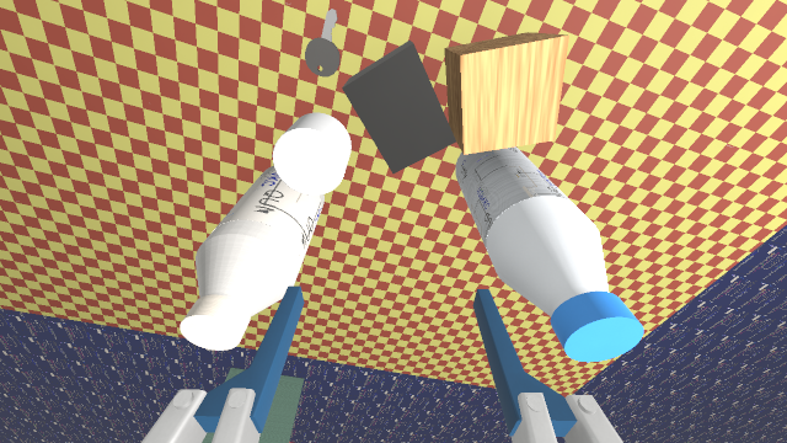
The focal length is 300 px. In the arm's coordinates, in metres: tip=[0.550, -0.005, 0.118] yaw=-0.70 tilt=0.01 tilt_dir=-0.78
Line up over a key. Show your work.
Key: at (324, 49)
Going straight down, the gripper lands at: (389, 155)
Offset right in the image ≈ -0.048 m
Offset up in the image ≈ 0.079 m
Image right, in the arm's axes = (cos(yaw), sin(yaw)) = (cos(-0.70), sin(-0.70)) = (0.765, -0.644)
Image up, in the arm's axes = (-sin(yaw), cos(yaw)) = (0.644, 0.765)
Move = offset right × image right + offset up × image up = -0.048 × (0.765, -0.644) + 0.079 × (0.644, 0.765) = (0.014, 0.091) m
New position = tip + move = (0.550, -0.005) + (0.014, 0.091) = (0.564, 0.086) m
Length of the move = √(0.014² + 0.091²) = 0.092 m
Lined up before the move (within 0.02 m)? 0.092 ≥ 0.02, so no
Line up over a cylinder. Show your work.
Cylinder: at (312, 154)
Going straight down, the gripper lands at: (389, 155)
Offset right in the image ≈ -0.055 m
Offset up in the image ≈ 0.016 m
Image right, in the arm's axes = (cos(yaw), sin(yaw)) = (cos(-0.70), sin(-0.70)) = (0.765, -0.644)
Image up, in the arm's axes = (-sin(yaw), cos(yaw)) = (0.644, 0.765)
Move = offset right × image right + offset up × image up = -0.055 × (0.765, -0.644) + 0.016 × (0.644, 0.765) = (-0.032, 0.048) m
New position = tip + move = (0.550, -0.005) + (-0.032, 0.048) = (0.518, 0.043) m
Length of the move = √((-0.032)² + 0.048²) = 0.058 m
Lined up before the move (within 0.02 m)? 0.058 ≥ 0.02, so no
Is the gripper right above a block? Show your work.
Block: at (400, 108)
Going straight down, the gripper lands at: (389, 155)
Offset right in the image ≈ 0.006 m
Offset up in the image ≈ 0.048 m
Image right, in the arm's axes = (cos(yaw), sin(yaw)) = (cos(-0.70), sin(-0.70)) = (0.765, -0.644)
Image up, in the arm's axes = (-sin(yaw), cos(yaw)) = (0.644, 0.765)
Move = offset right × image right + offset up × image up = 0.006 × (0.765, -0.644) + 0.048 × (0.644, 0.765) = (0.036, 0.033) m
New position = tip + move = (0.550, -0.005) + (0.036, 0.033) = (0.586, 0.028) m
Length of the move = √(0.036² + 0.033²) = 0.049 m
Lined up (within 0.02 m)? 0.049 ≥ 0.02, so no
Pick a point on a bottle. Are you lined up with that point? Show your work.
Bottle: at (546, 252)
Going straight down, the gripper lands at: (389, 155)
Offset right in the image ≈ 0.074 m
Offset up in the image ≈ 0.006 m (measured parallel to the ground, though from here the point appears below the landing spot)
Image right, in the arm's axes = (cos(yaw), sin(yaw)) = (cos(-0.70), sin(-0.70)) = (0.765, -0.644)
Image up, in the arm's axes = (-sin(yaw), cos(yaw)) = (0.644, 0.765)
Move = offset right × image right + offset up × image up = 0.074 × (0.765, -0.644) + 0.006 × (0.644, 0.765) = (0.060, -0.043) m
New position = tip + move = (0.550, -0.005) + (0.060, -0.043) = (0.610, -0.048) m
Length of the move = √(0.060² + (-0.043)²) = 0.074 m
Lined up (within 0.02 m)? 0.074 ≥ 0.02, so no
